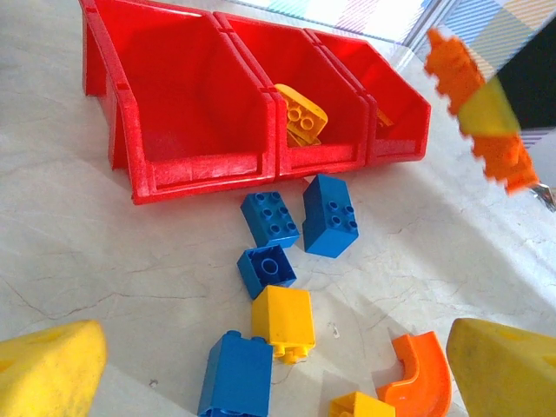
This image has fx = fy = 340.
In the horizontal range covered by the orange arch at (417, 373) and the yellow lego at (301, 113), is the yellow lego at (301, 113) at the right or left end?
Left
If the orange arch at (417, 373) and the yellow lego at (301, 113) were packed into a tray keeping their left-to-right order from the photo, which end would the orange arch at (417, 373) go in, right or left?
Right
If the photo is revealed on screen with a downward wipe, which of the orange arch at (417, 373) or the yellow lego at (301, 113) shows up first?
The yellow lego
